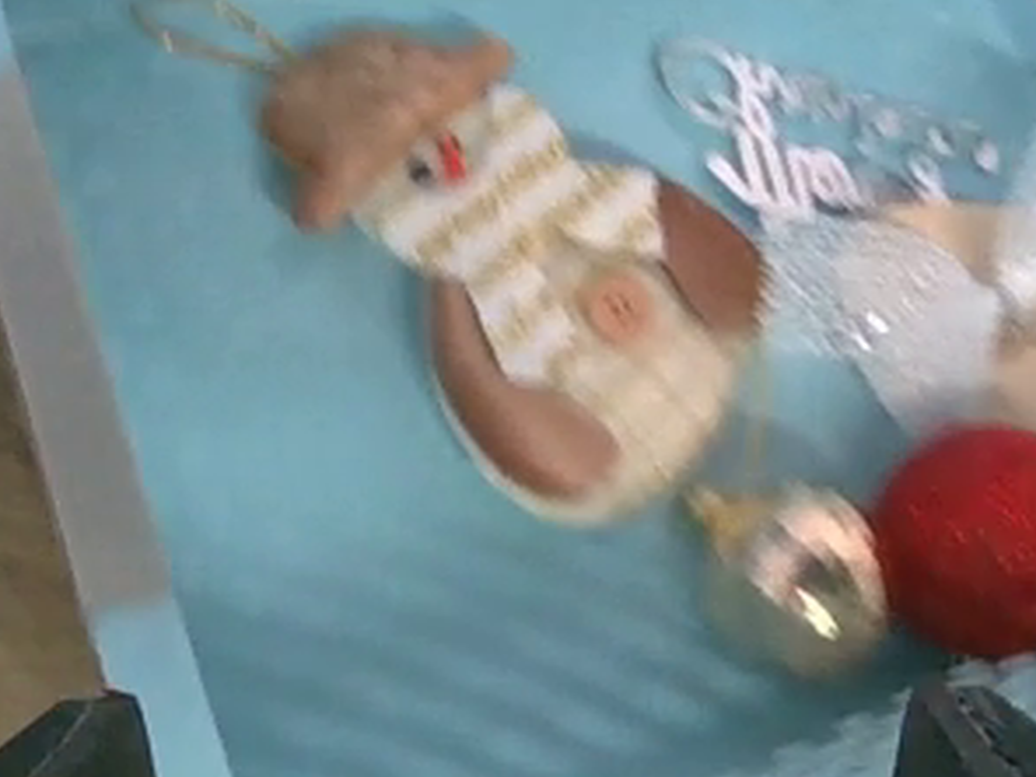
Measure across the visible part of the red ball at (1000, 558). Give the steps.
Real size ≈ 4.4 cm
Endpoints: (971, 429), (1021, 651)
Apparent size = √((1021 - 971)² + (651 - 429)²) = 228 px
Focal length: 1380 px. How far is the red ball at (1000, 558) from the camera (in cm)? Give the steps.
Depth = focal length × real size / apparent size = 1380 × 4.4 / 228 = 26.6 cm
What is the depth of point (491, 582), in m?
0.274
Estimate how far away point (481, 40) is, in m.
0.310
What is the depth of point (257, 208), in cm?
28.8
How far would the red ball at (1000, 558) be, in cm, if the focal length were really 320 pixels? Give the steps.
Depth = focal length × real size / apparent size = 320 × 4.4 / 228 = 6.2 cm
